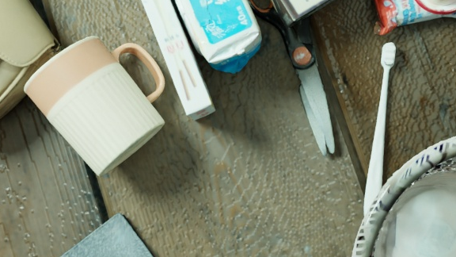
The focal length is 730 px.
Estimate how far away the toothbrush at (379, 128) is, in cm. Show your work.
Edge pixels: (389, 41), (370, 207)
Physical size across the line of sight ≈ 16.5 cm
Size in the image = √((389 − 370)² + (207 − 41)²) = 167 px
Distance from the camera = focal length × physical size / size in the image = 730 × 16.5 / 167 = 72.1 cm
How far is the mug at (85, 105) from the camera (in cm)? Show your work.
Edge pixels: (66, 47), (145, 143)
Physical size across the line of sight ≈ 11.8 cm
Size in the image = √((145 − 66)² + (143 − 47)²) = 124 px
Distance from the camera = focal length × physical size / size in the image = 730 × 11.8 / 124 = 69.5 cm
